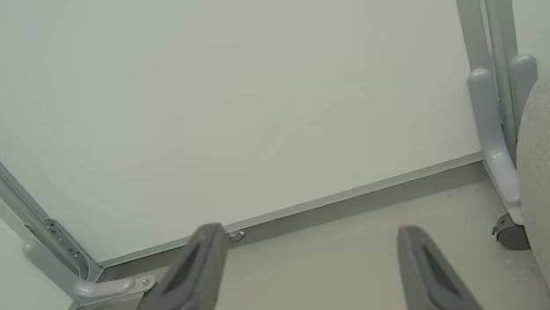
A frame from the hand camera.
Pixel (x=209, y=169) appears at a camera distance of 90 cm.
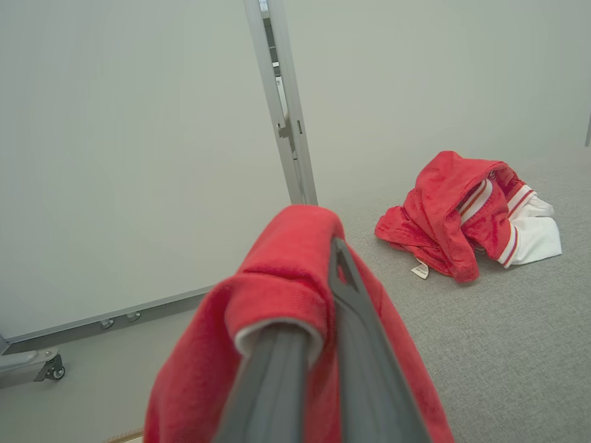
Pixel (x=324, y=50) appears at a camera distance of 74 cm.
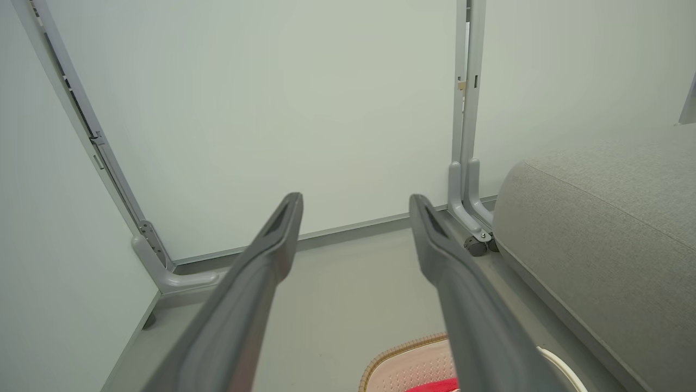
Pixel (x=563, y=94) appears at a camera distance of 84 cm.
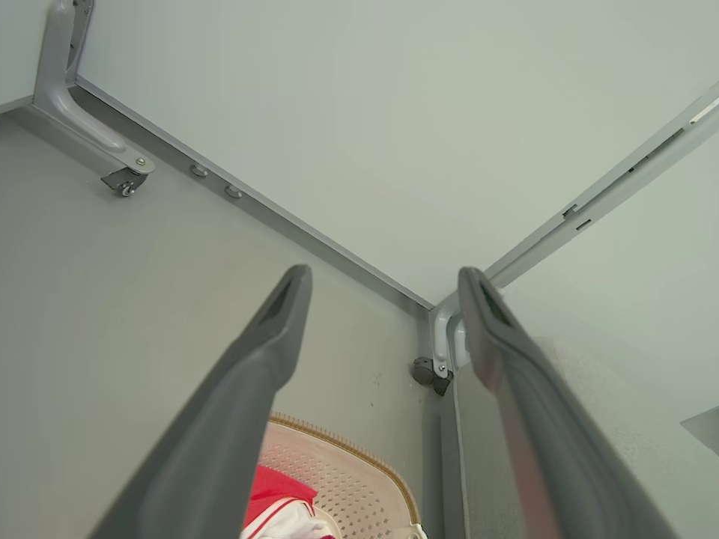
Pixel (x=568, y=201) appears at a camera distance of 76 cm.
